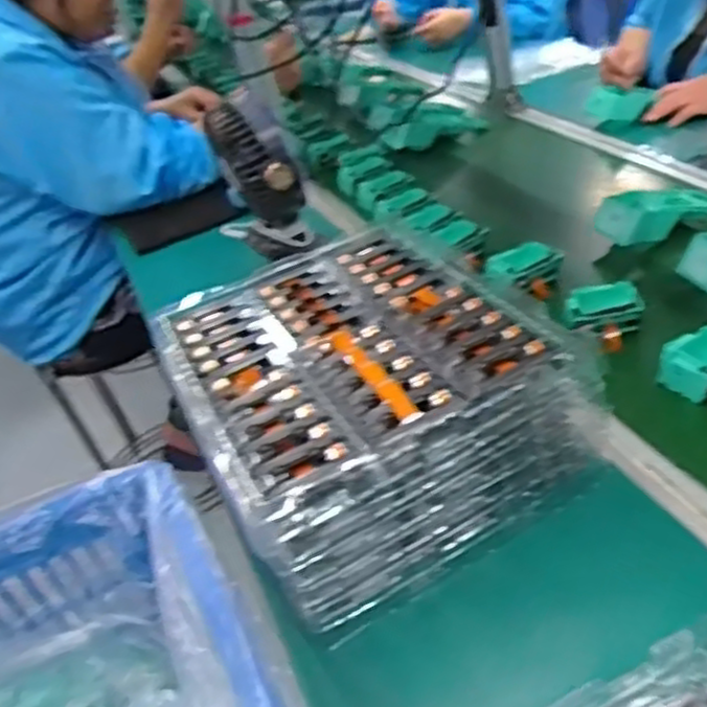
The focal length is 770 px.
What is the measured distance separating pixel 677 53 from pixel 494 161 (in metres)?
0.39

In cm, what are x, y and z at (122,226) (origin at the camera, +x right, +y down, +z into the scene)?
(-38.7, -21.5, 152.6)

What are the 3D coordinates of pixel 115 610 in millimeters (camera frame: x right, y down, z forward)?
(-190, 217, 677)

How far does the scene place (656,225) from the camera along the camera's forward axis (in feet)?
3.11

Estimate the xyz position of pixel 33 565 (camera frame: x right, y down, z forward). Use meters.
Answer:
(-0.257, 0.182, 0.701)

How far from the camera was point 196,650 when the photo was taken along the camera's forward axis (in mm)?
561

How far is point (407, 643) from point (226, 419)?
223 millimetres

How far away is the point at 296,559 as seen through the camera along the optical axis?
529 millimetres

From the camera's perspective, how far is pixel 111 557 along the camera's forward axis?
69.2 cm

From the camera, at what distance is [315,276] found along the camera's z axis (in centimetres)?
81.9

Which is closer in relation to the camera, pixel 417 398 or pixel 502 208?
pixel 417 398

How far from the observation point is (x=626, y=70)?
1.36 meters

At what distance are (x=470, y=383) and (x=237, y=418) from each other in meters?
0.18

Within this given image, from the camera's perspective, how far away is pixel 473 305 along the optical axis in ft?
2.16

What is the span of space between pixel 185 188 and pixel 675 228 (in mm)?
887

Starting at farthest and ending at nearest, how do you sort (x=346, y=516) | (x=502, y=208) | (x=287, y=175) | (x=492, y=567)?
1. (x=502, y=208)
2. (x=287, y=175)
3. (x=492, y=567)
4. (x=346, y=516)

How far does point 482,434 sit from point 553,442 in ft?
0.23

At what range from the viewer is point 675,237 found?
961 mm

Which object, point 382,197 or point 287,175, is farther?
point 382,197

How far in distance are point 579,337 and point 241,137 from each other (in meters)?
0.56

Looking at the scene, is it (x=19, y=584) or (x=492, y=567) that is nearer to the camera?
(x=492, y=567)

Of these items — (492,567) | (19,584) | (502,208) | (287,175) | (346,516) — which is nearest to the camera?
(346,516)

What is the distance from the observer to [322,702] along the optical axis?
1.851 ft
